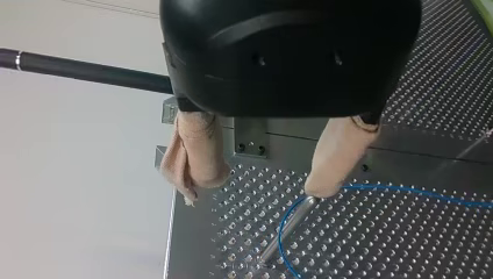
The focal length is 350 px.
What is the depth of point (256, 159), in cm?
51.3
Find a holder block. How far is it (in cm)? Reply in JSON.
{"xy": [250, 136], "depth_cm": 53.0}
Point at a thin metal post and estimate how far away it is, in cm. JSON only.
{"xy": [285, 231], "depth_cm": 35.4}
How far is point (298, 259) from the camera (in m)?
0.439
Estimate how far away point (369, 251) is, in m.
0.471
